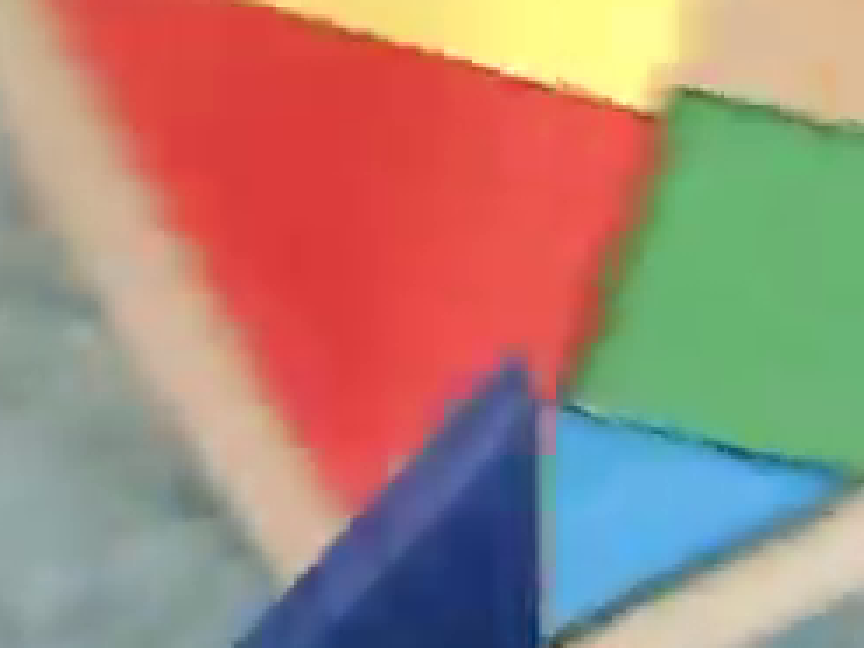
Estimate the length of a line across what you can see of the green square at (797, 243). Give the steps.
Physical size ≈ 3.5 cm
Edges: (731, 442), (837, 127)
Size in the image = √((837 - 731)² + (442 - 127)²) = 332 px
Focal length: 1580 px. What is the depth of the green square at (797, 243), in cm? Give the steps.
Distance = focal length · physical size / size in the image = 1580 · 3.5 / 332 = 16.7 cm
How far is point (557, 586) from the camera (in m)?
0.19
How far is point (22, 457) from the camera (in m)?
0.19
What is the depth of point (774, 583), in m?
0.18
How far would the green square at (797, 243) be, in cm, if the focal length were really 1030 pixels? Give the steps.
Distance = focal length · physical size / size in the image = 1030 · 3.5 / 332 = 10.9 cm
